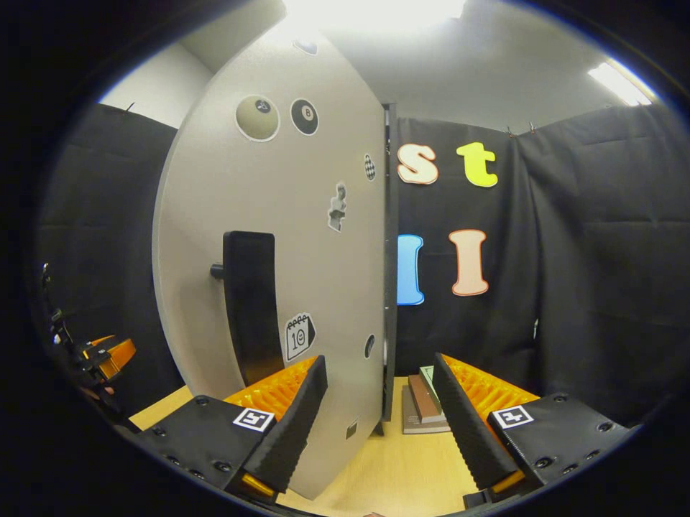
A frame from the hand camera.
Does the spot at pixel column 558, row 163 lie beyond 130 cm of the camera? no
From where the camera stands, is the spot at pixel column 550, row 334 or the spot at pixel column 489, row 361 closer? spot at pixel column 550, row 334
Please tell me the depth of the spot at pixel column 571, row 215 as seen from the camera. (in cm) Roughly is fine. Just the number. 53
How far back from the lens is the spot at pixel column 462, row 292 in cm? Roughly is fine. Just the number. 83
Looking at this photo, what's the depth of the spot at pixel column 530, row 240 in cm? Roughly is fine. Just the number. 74
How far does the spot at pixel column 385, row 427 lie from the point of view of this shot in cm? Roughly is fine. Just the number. 48
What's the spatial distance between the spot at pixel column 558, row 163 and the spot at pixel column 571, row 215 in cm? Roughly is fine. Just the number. 27
